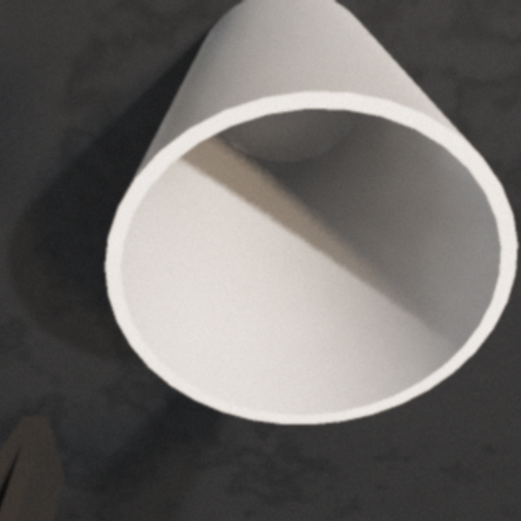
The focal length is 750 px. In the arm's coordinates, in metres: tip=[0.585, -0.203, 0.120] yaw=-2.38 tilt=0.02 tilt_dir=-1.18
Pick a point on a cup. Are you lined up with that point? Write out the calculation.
Cup: at (306, 226)
Going straight down, the gripper lands at: (285, 139)
Error right in the image ≈ 0.005 m
Error up in the image ≈ -0.012 m
Image right, in the arm's axes = (cos(yaw), sin(yaw)) = (cos(-2.38), sin(-2.38)) = (-0.724, -0.690)
Image up, in the arm's axes = (-sin(yaw), cos(yaw)) = (0.690, -0.724)
Move = error right · image right + error up · image up = 0.005 · (-0.724, -0.690) + (-0.012) · (0.690, -0.724) = (-0.012, 0.005) m
Goal = tip + move = (0.585, -0.203) + (-0.012, 0.005) = (0.573, -0.198) m
Length of the move = √((-0.012)² + 0.005²) = 0.013 m
Lined up (within 0.02 m)? 0.013 < 0.02, so yes
